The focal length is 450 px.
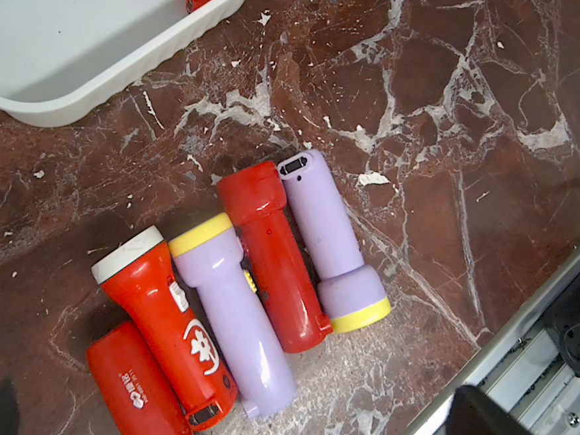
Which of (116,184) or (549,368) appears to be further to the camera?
(549,368)

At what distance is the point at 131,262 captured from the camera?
26.4 centimetres

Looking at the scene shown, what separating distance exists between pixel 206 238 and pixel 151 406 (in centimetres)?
9.6

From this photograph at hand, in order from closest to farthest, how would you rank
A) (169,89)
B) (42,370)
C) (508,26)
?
(42,370)
(169,89)
(508,26)

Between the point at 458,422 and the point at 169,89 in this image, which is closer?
the point at 458,422

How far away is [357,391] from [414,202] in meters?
0.148

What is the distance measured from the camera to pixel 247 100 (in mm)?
355

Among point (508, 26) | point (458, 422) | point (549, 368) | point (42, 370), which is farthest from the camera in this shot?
point (508, 26)

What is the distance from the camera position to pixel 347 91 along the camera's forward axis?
389mm

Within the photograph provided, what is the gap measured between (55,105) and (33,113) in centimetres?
1.3

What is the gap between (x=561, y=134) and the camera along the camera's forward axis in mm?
464

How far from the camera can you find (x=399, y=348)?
14.59 inches

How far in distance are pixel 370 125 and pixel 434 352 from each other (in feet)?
0.577

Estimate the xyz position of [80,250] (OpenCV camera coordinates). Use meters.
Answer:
(-0.146, 0.021, 0.296)

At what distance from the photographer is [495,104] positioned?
17.44 inches

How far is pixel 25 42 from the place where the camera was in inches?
11.61

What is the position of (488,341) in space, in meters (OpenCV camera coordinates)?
(0.155, 0.089, 0.399)

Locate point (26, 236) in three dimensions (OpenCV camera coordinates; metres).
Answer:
(-0.179, 0.012, 0.285)

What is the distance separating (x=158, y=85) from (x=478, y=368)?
0.327 meters

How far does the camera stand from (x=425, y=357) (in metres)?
0.378

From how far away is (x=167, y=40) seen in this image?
27.2cm

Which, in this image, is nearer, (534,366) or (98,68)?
(98,68)

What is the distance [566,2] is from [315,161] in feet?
1.215
